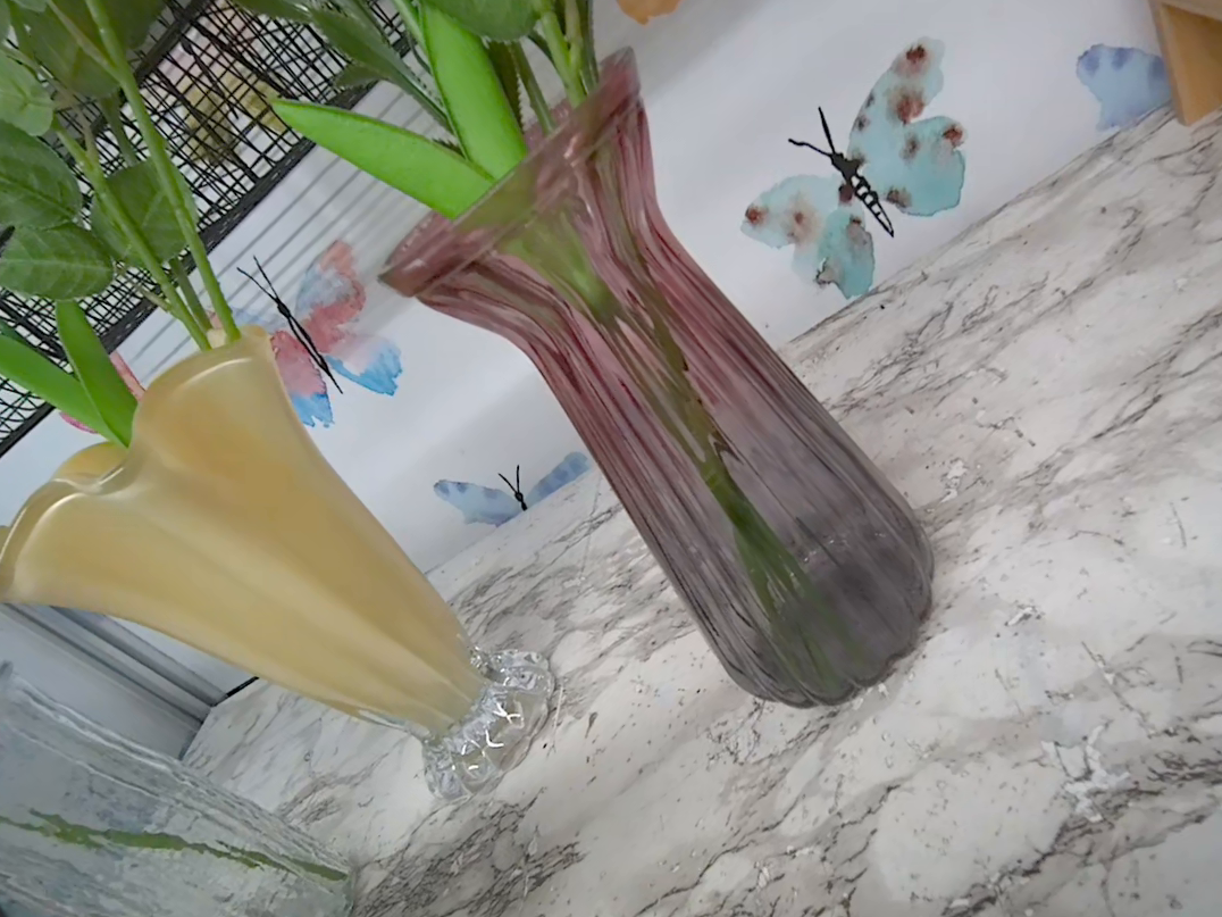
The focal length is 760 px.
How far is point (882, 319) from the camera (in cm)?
49.1
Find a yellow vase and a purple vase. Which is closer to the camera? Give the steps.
Yellow vase: at (206, 532), depth ≈ 30.0 cm
Purple vase: at (788, 545), depth ≈ 26.9 cm
Compare the depths: 26.9 < 30.0
Answer: purple vase
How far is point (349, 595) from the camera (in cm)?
34.9
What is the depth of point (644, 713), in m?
0.381
